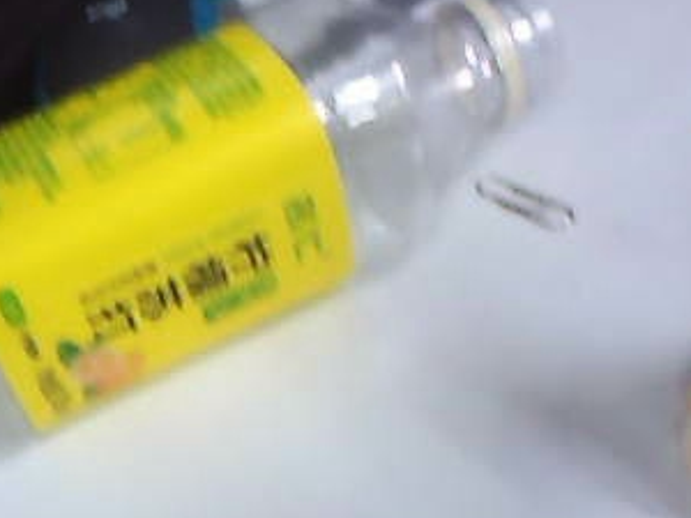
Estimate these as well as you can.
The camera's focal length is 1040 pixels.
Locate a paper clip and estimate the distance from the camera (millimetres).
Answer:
<528, 206>, 272 mm
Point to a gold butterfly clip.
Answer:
not found
